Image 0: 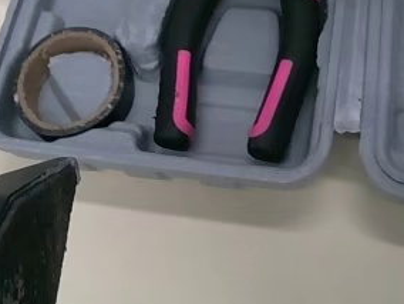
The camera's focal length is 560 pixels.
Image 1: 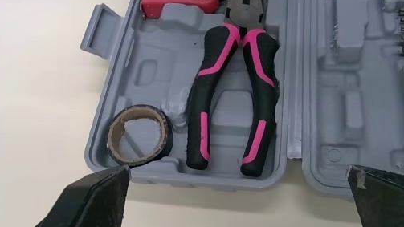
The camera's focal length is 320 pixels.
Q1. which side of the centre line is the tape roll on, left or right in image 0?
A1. left

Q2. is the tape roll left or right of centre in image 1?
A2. left

